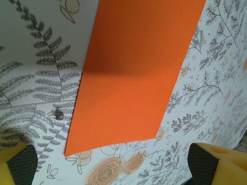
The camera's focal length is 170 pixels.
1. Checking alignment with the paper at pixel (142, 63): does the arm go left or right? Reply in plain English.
The answer is right.
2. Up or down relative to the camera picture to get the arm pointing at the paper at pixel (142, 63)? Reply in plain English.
Shift up, then it points at the paper at pixel (142, 63).
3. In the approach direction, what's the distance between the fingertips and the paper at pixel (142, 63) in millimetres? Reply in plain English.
Approximately 50 mm.
